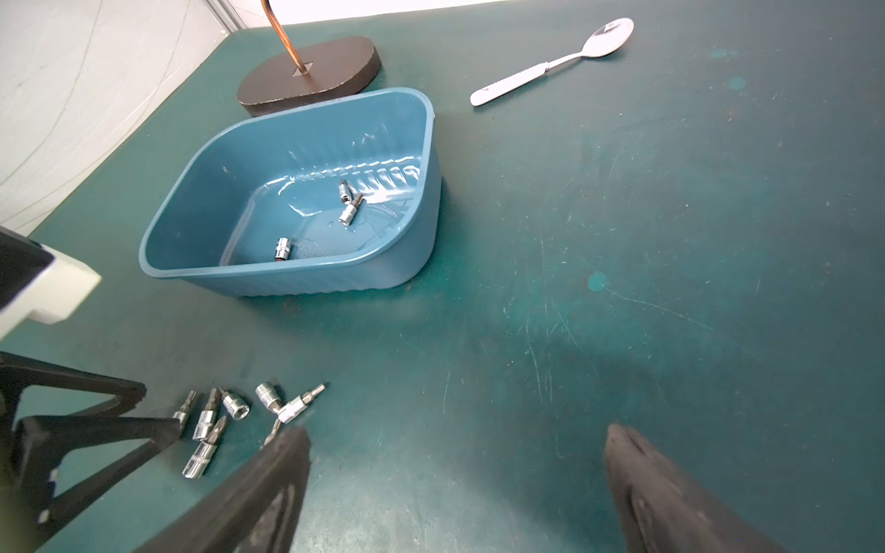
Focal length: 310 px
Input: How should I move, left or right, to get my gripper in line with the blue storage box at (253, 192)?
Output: left
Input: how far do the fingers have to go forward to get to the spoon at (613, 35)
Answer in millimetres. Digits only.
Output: 352
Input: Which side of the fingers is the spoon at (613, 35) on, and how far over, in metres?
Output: right by 0.174
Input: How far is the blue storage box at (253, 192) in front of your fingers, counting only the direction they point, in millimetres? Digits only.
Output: 285
